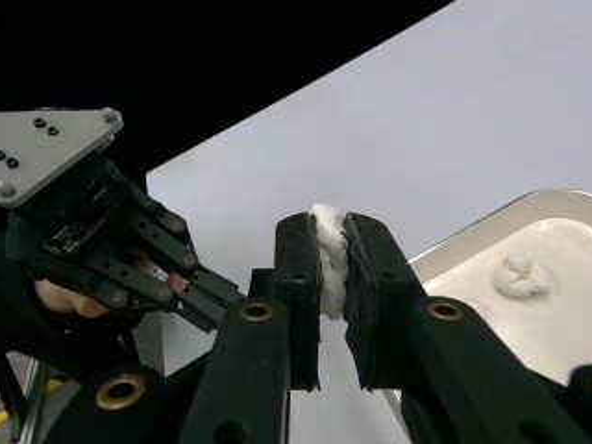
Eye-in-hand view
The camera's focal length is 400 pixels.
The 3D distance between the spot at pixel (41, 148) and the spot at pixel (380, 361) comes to 162 mm.
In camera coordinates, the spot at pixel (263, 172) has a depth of 403 mm.
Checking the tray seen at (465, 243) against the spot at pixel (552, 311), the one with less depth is the spot at pixel (552, 311).
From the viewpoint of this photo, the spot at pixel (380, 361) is 80 mm away.
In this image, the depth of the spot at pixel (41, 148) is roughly 167 mm.
